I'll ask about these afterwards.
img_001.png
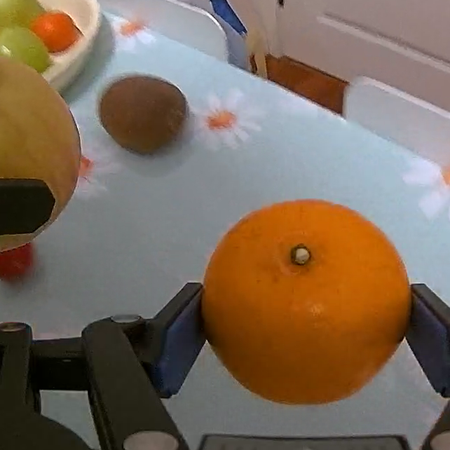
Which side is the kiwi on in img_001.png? Left
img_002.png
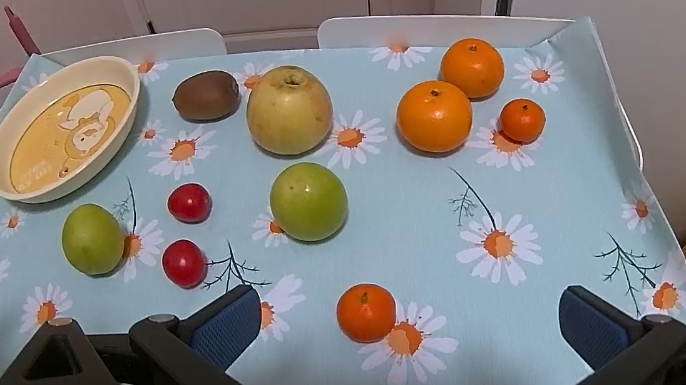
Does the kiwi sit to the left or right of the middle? Left
